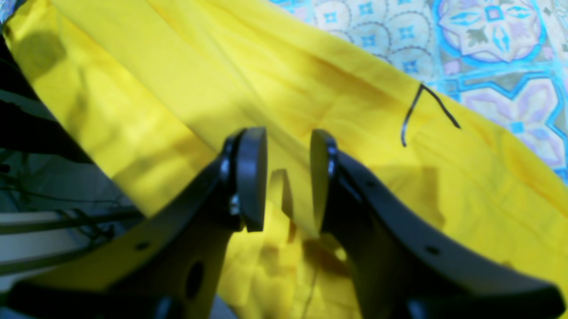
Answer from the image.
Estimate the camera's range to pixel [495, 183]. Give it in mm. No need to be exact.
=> 166 millimeters
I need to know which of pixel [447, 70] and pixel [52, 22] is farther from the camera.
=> Pixel [52, 22]
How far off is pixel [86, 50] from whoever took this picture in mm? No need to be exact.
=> 203 millimeters
